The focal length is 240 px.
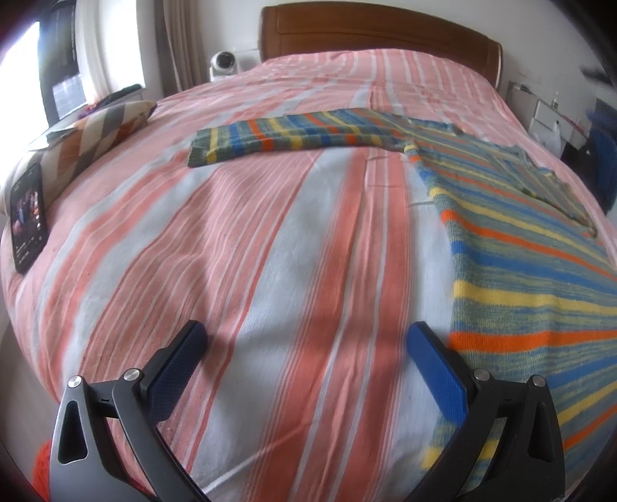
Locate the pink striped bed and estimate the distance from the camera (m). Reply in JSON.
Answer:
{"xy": [270, 239], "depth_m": 0.130}

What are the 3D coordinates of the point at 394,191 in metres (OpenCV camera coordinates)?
(0.064, -0.047, 0.162)

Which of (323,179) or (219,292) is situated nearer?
(219,292)

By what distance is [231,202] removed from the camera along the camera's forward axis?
6.08 inches

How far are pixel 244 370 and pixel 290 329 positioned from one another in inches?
1.03

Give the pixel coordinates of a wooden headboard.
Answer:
(378,34)

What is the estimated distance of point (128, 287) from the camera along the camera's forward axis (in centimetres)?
10.6

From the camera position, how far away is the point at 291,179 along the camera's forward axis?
0.564 feet

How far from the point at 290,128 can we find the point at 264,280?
207 millimetres

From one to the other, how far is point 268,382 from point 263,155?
191mm

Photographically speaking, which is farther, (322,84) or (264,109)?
(322,84)

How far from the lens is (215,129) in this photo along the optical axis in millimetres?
262

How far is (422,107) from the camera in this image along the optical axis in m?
0.416

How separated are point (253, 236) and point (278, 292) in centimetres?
4.1

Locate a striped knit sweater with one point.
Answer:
(520, 246)

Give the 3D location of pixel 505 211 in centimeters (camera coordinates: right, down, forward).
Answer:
(17.5, -3.9, 15.2)

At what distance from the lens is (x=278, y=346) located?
0.302ft

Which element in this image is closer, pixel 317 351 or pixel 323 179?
pixel 317 351

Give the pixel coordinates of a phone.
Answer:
(26, 220)

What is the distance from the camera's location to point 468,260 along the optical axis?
11.4 centimetres

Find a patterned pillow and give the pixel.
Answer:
(88,135)

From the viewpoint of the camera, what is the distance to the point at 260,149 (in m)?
0.213
